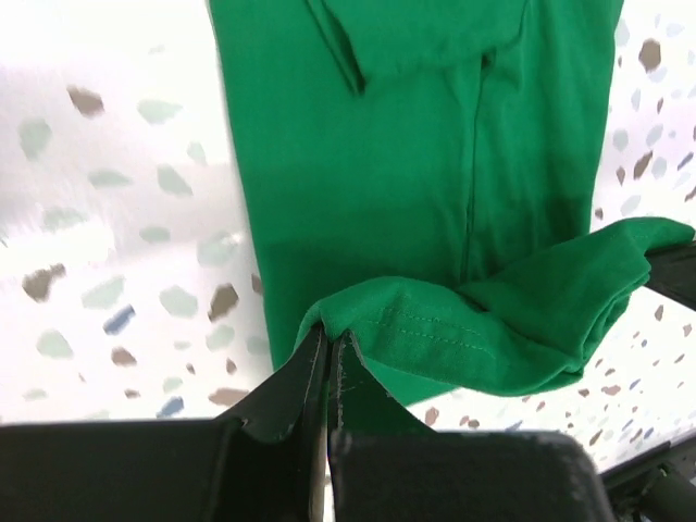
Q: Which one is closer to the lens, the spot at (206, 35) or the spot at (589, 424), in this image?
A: the spot at (206, 35)
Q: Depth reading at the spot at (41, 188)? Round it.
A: 0.16 metres
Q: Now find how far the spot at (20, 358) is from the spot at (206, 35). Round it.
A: 0.16 metres
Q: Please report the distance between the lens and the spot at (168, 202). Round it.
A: 0.18 metres
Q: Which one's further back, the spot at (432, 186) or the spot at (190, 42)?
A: the spot at (432, 186)
